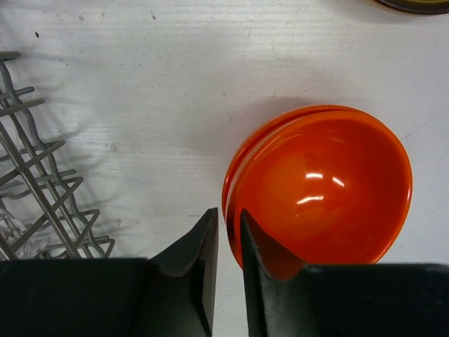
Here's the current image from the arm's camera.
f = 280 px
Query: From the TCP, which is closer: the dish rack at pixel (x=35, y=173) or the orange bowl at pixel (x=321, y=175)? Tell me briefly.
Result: Pretty sure it's the orange bowl.
